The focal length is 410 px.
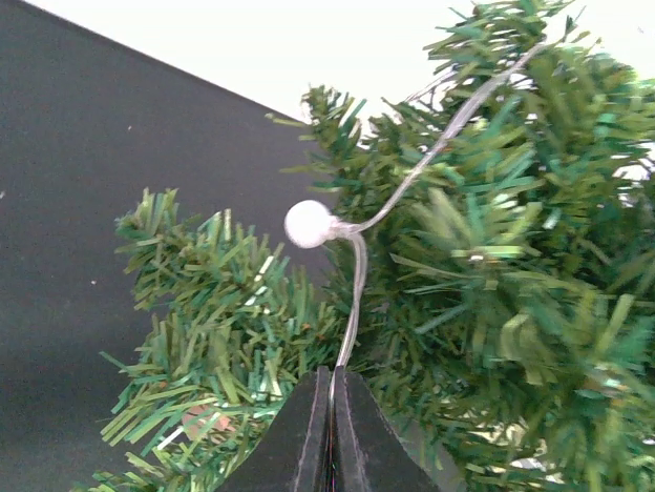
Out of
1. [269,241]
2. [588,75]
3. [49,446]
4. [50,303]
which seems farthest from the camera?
[269,241]

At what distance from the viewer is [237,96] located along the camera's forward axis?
0.525 metres

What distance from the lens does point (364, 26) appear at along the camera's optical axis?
1.656 feet

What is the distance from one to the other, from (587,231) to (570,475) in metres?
0.082

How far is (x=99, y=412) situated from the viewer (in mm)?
258

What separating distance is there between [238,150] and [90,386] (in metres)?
0.296

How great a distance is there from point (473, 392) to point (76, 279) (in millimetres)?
268

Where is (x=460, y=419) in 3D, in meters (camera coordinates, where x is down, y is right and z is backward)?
(0.069, 0.053, -0.162)

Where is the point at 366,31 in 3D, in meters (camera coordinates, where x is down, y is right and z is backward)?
(-0.266, 0.049, -0.510)

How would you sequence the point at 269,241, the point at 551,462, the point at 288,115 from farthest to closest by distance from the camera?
the point at 288,115 > the point at 269,241 > the point at 551,462

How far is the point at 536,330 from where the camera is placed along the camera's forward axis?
0.393ft

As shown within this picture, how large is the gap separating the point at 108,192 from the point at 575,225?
1.088 ft

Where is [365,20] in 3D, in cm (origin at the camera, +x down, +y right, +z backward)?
(-27.2, 4.6, -49.7)

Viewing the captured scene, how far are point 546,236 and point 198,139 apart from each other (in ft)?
1.256

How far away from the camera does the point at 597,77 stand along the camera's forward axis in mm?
109

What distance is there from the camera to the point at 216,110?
1.582ft

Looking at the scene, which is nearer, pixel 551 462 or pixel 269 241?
pixel 551 462

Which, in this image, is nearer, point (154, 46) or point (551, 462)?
point (551, 462)

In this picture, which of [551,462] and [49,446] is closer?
[551,462]

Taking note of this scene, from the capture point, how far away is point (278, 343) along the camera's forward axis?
0.518ft

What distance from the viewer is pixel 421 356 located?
18.5 centimetres

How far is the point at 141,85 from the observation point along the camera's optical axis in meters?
0.418

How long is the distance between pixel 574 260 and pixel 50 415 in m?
0.286
